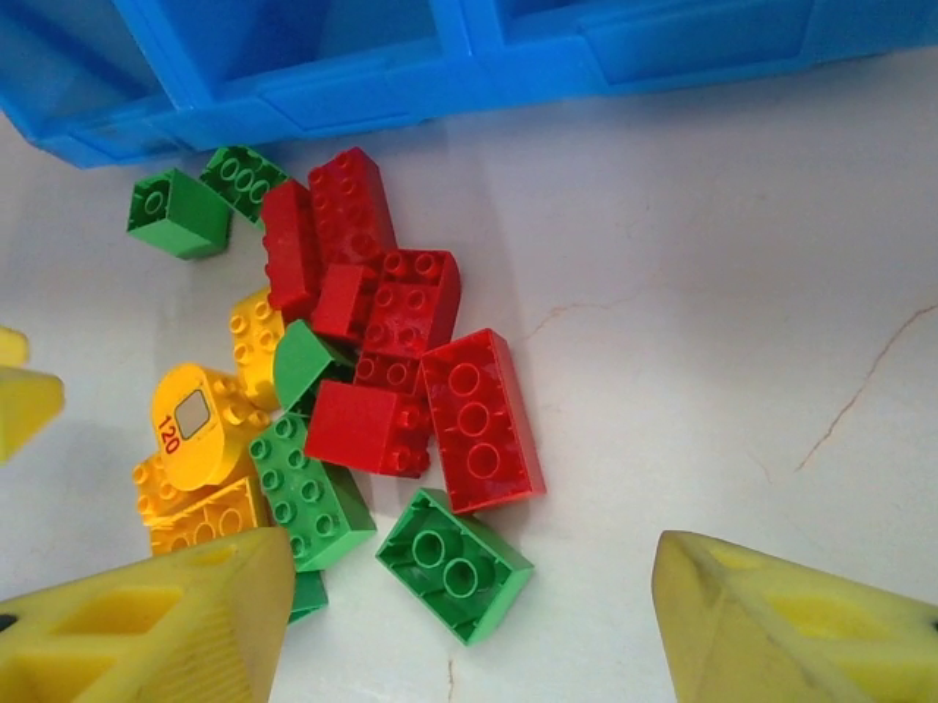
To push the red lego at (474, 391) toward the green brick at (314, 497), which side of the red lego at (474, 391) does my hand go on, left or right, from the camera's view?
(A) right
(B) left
(A)
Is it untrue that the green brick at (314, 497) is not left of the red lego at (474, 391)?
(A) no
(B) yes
(B)
